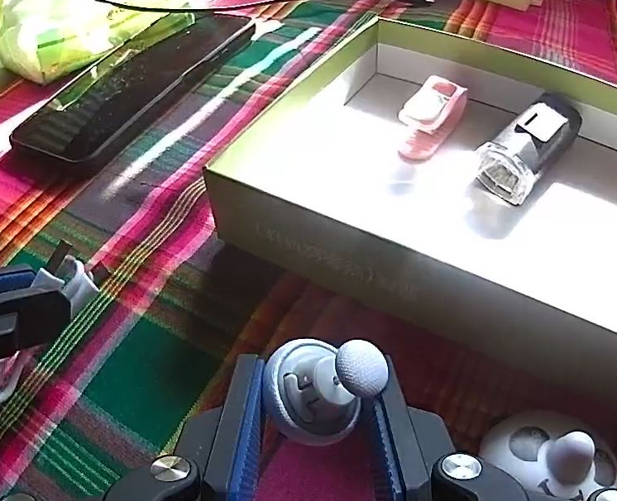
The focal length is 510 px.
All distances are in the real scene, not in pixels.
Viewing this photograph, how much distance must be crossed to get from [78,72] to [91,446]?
0.26m

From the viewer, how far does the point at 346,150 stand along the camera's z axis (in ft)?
0.75

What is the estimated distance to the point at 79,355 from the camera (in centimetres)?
16.5

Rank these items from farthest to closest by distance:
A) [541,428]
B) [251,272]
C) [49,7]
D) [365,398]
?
[49,7] → [251,272] → [541,428] → [365,398]

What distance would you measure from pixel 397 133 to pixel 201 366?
141mm

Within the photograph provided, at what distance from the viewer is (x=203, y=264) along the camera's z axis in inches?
7.49

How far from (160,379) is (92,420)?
0.03 m

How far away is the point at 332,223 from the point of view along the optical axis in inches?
6.00

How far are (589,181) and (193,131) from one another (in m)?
0.20

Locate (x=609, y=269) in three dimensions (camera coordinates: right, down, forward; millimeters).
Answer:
(119, 8, 176)

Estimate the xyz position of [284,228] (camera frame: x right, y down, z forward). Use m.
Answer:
(-0.008, -0.007, 0.167)

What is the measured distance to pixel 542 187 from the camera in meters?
0.21

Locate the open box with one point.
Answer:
[478,268]

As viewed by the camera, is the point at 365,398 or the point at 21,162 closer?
the point at 365,398

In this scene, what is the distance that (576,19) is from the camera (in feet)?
1.14

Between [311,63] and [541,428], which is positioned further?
[311,63]

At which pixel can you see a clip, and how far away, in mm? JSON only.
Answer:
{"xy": [432, 117], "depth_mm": 209}

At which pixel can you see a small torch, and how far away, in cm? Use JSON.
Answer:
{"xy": [527, 150], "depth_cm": 19.4}

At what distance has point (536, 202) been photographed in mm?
202

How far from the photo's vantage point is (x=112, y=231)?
0.674 ft
